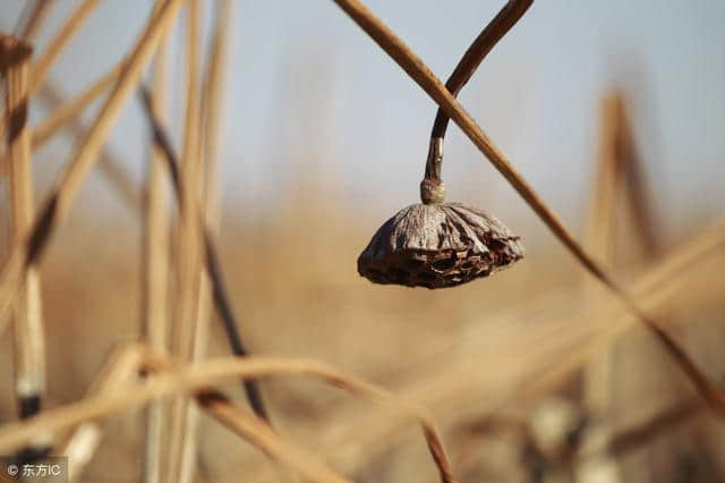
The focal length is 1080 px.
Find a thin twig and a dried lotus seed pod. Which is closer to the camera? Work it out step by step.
Thin twig: pixel (211, 263), depth ≈ 78.0 cm
Dried lotus seed pod: pixel (438, 247), depth ≈ 54.1 cm
Comparison: 54.1 < 78.0
Answer: dried lotus seed pod
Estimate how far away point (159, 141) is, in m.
0.808
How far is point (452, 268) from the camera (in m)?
0.544
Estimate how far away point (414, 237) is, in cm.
54.2
